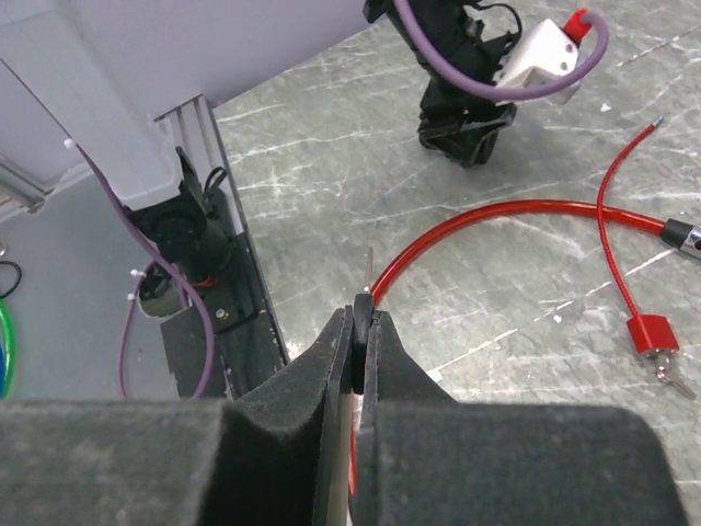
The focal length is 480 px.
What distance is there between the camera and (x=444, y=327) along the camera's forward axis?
0.461 metres

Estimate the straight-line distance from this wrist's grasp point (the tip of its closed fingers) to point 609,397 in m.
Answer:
0.334

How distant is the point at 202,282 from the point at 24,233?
35.3 centimetres

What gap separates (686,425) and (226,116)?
665 millimetres

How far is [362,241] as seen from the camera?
1.758 ft

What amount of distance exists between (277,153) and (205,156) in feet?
0.371

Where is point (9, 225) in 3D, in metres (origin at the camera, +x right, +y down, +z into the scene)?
(-0.513, -0.057, 0.745)

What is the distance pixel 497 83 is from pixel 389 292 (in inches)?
8.88

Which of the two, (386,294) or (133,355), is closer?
(386,294)

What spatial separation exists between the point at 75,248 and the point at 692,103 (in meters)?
0.784

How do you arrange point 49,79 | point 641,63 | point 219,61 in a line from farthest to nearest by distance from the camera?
point 219,61 → point 641,63 → point 49,79

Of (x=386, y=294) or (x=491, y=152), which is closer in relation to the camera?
(x=386, y=294)

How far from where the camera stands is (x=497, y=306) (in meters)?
0.453

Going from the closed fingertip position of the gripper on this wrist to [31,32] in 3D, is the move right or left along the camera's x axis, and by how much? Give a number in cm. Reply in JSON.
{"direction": "left", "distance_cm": 20.7}

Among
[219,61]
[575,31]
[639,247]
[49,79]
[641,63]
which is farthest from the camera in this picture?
[219,61]

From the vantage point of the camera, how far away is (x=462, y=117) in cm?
45.0

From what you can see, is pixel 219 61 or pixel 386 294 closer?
pixel 386 294

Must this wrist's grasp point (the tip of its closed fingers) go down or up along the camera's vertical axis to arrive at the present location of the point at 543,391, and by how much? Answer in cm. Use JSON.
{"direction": "down", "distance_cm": 9.5}

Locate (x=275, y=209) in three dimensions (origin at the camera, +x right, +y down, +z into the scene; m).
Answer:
(-0.092, -0.066, 0.597)

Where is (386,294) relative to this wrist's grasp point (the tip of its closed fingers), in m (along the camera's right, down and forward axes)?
(0.033, 0.015, 0.348)

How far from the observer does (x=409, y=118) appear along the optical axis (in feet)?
1.958

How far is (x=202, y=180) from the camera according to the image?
0.660 meters

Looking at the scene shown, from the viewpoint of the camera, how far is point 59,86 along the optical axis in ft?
1.134

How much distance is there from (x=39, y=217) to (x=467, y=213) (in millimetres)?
627

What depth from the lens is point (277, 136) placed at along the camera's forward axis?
65.5 cm

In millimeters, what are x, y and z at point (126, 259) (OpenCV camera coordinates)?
(-289, -5, 634)

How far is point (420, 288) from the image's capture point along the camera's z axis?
1.598 feet
